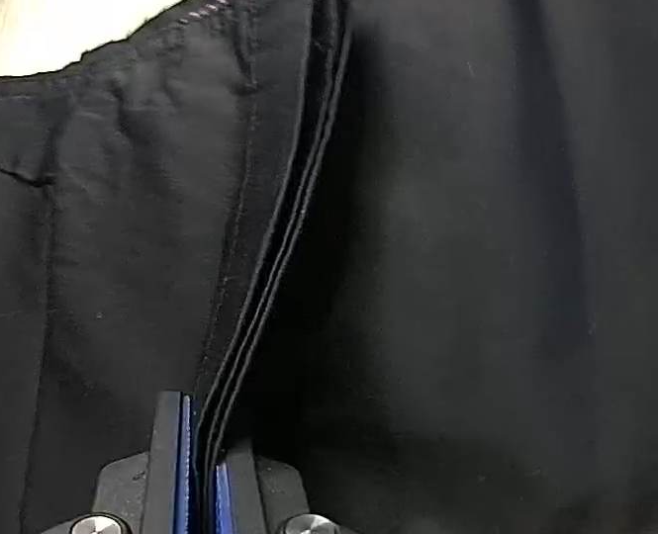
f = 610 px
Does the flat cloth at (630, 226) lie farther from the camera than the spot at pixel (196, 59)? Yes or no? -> no
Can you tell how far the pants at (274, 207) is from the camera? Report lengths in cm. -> About 12.8 cm from the camera.
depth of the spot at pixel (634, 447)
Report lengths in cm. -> I'd estimate 10.1 cm.
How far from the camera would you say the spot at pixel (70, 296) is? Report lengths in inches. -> It's 6.4 in away.
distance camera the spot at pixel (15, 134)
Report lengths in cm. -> The depth is 19.6 cm.
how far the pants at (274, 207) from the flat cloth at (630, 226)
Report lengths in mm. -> That's roughly 75 mm.
